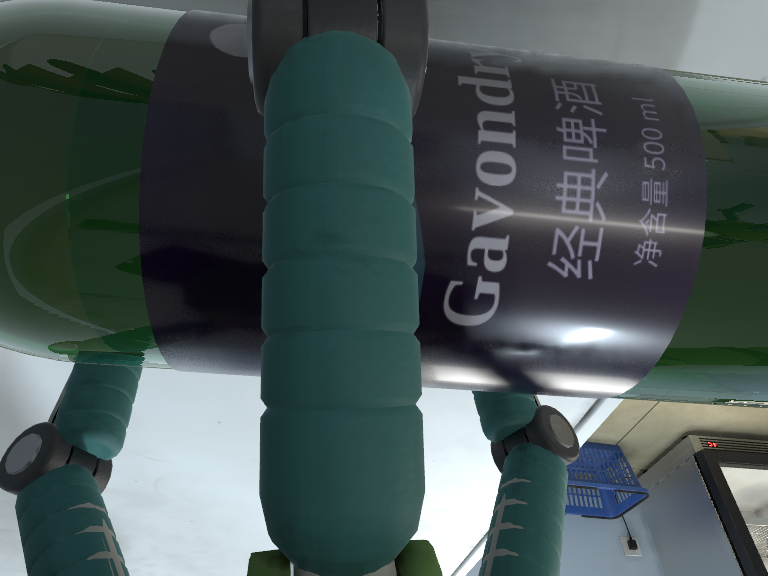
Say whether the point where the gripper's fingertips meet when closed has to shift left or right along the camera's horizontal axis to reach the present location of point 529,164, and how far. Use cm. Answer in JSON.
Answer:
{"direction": "right", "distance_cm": 3.8}

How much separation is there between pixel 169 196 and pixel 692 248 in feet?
0.251

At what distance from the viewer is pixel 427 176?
0.077 metres

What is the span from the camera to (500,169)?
7.9 cm

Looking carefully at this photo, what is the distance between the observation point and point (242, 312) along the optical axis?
0.082 meters

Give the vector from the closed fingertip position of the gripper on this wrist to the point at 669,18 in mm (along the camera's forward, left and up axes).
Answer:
(3, -87, 49)

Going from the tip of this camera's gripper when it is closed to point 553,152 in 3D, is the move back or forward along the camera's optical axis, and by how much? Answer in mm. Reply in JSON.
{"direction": "back", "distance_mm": 49}

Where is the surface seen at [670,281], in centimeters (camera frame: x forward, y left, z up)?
(8.2, -4.4, 0.1)

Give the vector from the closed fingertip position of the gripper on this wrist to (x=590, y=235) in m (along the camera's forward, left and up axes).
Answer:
(-0.049, -0.048, -0.009)

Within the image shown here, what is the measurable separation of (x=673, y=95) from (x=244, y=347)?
0.080m

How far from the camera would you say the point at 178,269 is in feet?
0.255

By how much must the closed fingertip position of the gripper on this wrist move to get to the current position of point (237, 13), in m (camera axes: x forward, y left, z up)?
(0.002, 0.018, 0.049)

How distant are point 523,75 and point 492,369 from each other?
0.048 meters

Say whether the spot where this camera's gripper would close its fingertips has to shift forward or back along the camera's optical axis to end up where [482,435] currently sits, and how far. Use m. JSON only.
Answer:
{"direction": "forward", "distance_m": 0.156}

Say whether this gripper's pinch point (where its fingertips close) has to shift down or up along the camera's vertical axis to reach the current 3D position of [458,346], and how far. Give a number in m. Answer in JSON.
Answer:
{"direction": "down", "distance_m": 0.027}

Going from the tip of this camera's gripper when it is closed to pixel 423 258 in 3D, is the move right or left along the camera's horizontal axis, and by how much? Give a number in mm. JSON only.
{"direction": "right", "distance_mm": 23}

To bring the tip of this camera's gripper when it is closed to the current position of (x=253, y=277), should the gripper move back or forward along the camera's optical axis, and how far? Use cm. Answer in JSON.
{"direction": "back", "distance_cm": 5.0}

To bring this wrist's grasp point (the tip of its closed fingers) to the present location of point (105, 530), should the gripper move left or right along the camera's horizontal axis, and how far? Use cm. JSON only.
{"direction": "left", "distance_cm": 3.2}

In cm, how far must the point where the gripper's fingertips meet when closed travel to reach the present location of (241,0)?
5.4

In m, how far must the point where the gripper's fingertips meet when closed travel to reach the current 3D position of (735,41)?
0.115
